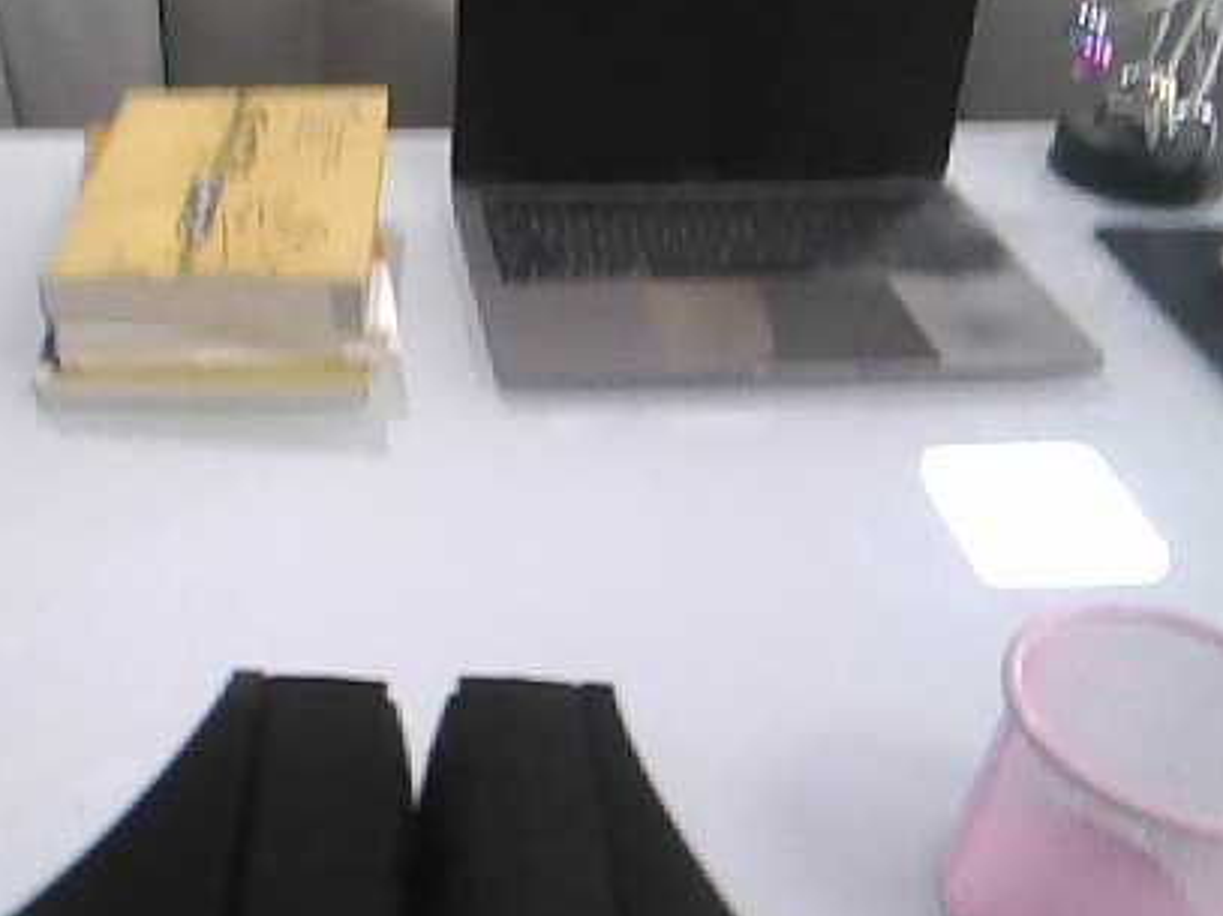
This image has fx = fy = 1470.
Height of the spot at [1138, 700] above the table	6.9 cm
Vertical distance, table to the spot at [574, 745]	31.7 cm
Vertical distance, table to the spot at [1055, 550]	0.0 cm
